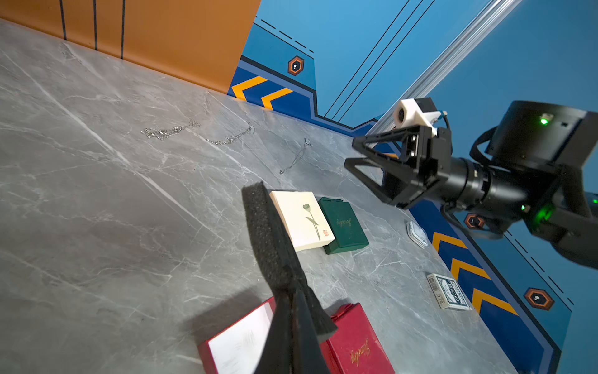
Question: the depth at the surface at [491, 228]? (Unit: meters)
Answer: 0.260

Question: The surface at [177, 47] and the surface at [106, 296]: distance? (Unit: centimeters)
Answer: 41.4

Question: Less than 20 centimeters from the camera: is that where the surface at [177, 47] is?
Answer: no

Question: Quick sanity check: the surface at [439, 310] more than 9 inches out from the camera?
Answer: yes

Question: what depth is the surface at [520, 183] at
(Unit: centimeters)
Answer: 23.8

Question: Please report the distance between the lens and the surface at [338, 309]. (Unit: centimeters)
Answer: 30.5

